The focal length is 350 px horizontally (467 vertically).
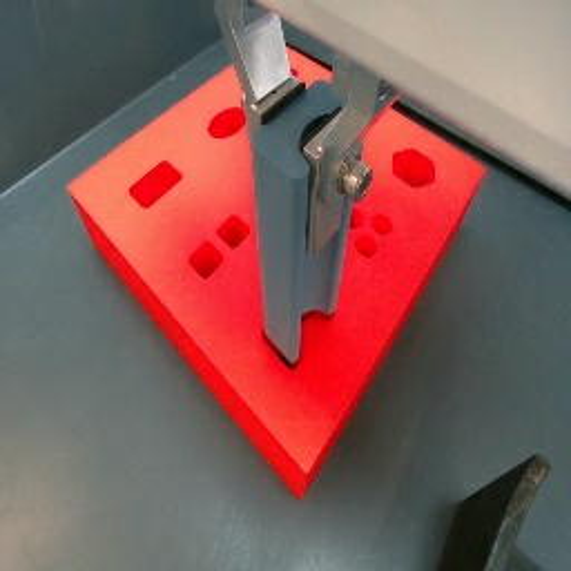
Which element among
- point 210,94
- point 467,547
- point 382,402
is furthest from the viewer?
point 210,94

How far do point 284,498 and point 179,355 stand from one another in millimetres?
103

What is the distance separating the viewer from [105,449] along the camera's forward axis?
0.219 m

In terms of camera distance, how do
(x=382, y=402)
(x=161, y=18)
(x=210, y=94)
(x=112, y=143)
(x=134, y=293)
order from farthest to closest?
(x=161, y=18), (x=112, y=143), (x=210, y=94), (x=134, y=293), (x=382, y=402)

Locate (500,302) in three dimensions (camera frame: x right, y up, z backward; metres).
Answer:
(0.176, -0.010, -0.273)

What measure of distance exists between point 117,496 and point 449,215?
0.258m

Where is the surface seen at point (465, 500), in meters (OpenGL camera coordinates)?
(0.108, -0.094, -0.200)

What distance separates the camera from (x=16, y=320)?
260 mm

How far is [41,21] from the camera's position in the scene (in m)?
0.296

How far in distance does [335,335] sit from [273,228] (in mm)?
83

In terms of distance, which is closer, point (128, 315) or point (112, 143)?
point (128, 315)

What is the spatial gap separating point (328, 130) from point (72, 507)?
214mm

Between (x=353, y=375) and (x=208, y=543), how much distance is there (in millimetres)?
109

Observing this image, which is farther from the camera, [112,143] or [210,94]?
[112,143]

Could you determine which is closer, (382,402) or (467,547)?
(467,547)

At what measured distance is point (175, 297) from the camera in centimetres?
21.1

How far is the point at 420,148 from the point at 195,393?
0.224m

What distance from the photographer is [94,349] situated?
250mm

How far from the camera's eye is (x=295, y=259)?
0.460 feet

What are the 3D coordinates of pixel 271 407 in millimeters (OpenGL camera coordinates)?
(-4, -48, -182)

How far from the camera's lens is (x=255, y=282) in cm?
21.8

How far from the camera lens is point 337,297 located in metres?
0.194

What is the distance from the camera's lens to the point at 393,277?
0.221 meters
